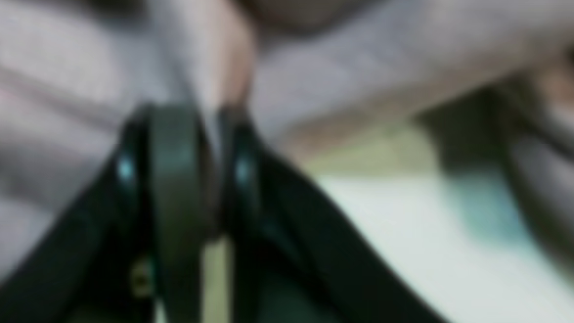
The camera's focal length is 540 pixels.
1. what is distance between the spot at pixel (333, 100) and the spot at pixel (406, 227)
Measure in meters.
My estimate is 0.036 meters.
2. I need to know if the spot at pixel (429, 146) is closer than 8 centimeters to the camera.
no
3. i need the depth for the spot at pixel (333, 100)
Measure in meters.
It's 0.111 meters away.
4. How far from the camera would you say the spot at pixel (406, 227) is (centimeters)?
Maybe 12.6 centimeters.
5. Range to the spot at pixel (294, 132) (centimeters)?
Looks like 11.0 centimeters.
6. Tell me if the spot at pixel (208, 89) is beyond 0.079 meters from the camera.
yes
